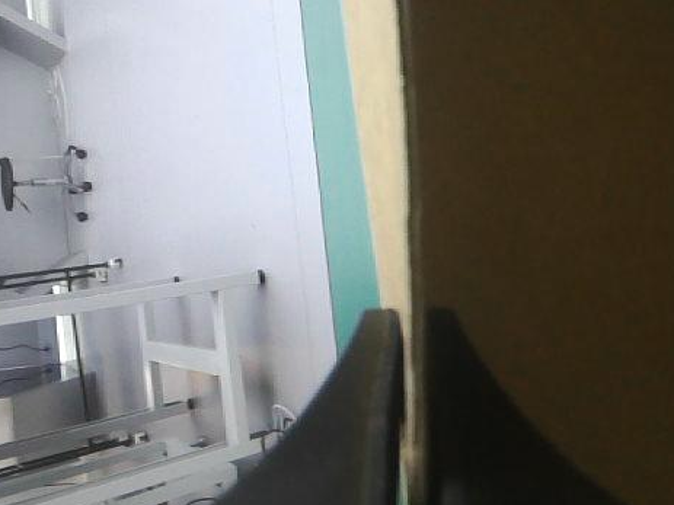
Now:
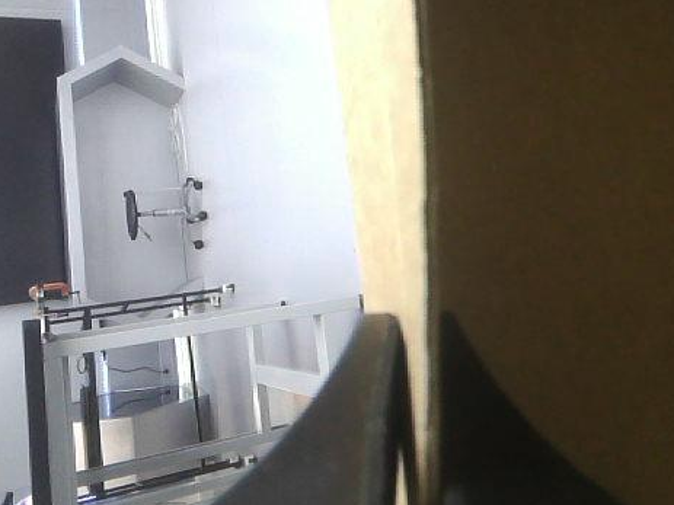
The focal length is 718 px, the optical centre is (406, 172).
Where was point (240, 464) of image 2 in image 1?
[131, 442]
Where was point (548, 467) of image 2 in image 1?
on the gripper
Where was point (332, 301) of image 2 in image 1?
[230, 277]
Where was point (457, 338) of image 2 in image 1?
on the gripper
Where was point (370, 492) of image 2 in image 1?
on the gripper
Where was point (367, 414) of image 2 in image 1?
on the gripper
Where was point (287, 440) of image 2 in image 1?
on the gripper
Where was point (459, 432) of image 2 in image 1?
on the gripper
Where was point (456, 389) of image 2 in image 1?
on the gripper
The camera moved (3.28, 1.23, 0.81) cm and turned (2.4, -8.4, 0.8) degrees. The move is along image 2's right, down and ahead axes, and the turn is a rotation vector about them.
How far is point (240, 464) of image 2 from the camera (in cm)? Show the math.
Match in image 1: (131, 442)
Lens distortion: small
Without the rotation = (131, 442) rotated by (-2.4, 8.4, -0.8) degrees = (246, 467)
Shift in x = 246 − 240 = 6 px, too small to triangulate
Depth by eye ≈ 352.9 cm
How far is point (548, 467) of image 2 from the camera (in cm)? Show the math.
Match in image 1: it moves with the camera, so can't triangulate
Depth by eye ≈ 7.3 cm
